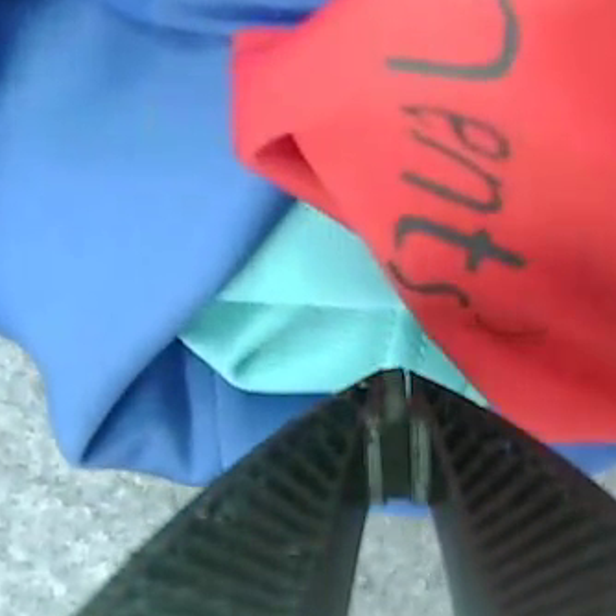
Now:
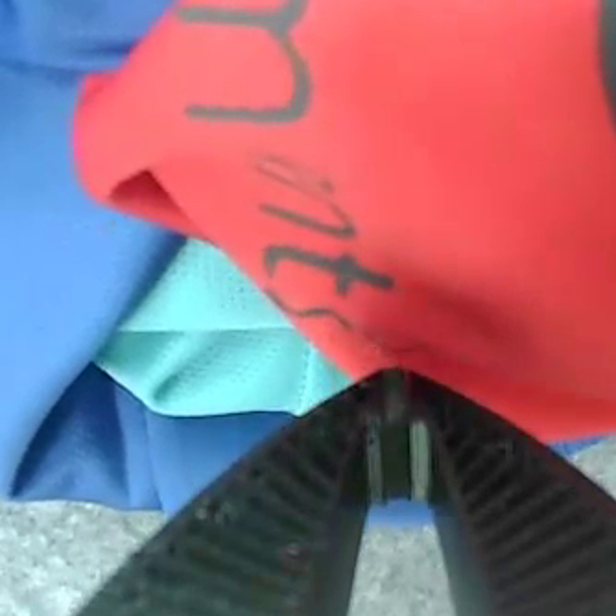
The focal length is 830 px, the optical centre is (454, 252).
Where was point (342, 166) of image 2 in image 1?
[520, 132]
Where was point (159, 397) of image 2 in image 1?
[239, 371]
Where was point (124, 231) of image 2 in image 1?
[239, 199]
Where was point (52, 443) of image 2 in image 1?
[126, 412]
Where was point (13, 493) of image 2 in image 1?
[83, 459]
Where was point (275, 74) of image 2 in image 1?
[485, 30]
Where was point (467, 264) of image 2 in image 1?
[607, 246]
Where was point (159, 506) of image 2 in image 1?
hidden
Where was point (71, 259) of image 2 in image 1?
[180, 221]
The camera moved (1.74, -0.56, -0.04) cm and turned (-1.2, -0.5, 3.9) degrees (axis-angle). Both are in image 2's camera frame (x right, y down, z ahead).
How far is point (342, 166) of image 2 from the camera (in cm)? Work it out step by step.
Same point in image 1: (520, 132)
Lens distortion: small
Without the rotation = (520, 132) rotated by (1.2, 0.5, -3.9) degrees = (519, 110)
Shift in x = 519 - 342 = 177 px
Pixels from centre = 519 - 454 = 65 px
Depth = (focal length · move right - pixels from centre · move ahead) / shift = (830 · 1.74 - 65 · (-0.04)) / 177 = (1444.2 - (-2.6)) / 177 = 1446.8 / 177 = 8.2 cm
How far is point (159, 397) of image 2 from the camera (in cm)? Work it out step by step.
Same point in image 1: (239, 371)
Lens distortion: small
Without the rotation = (239, 371) rotated by (1.2, 0.5, -3.9) degrees = (255, 367)
Shift in x = 255 - 159 = 96 px
Pixels from centre = 255 - 454 = -199 px
Depth = (focal length · move right - pixels from centre · move ahead) / shift = (830 · 1.74 - (-199) · (-0.04)) / 96 = (1444.2 - 7.96) / 96 = 1436.24 / 96 = 15.0 cm
